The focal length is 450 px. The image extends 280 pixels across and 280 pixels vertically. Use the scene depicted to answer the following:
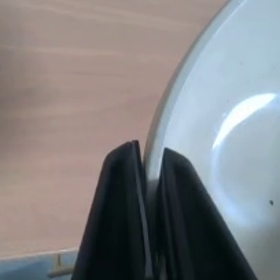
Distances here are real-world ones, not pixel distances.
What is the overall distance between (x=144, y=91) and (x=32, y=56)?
80 millimetres

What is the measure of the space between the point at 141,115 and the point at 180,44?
2.69 inches

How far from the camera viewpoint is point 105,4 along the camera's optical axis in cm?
31.6

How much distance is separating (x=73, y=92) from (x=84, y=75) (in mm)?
15

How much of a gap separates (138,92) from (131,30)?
1.78 inches

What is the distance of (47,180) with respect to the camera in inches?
10.51

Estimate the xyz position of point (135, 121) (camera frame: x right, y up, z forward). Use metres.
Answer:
(-0.004, 0.012, 0.304)

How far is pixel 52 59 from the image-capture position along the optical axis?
284 mm

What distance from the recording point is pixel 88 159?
0.930ft

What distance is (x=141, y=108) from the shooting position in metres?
0.308

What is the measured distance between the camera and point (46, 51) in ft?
0.928

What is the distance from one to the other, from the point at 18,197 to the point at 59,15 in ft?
0.396

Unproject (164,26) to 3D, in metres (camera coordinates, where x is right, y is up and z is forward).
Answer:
(0.016, 0.081, 0.336)

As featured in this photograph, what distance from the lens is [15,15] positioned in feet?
0.917

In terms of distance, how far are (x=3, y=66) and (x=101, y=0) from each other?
8.9 centimetres

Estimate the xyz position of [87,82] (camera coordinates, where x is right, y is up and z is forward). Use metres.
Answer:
(-0.035, 0.036, 0.292)

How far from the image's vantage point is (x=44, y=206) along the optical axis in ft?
0.864

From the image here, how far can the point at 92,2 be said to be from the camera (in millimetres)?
311
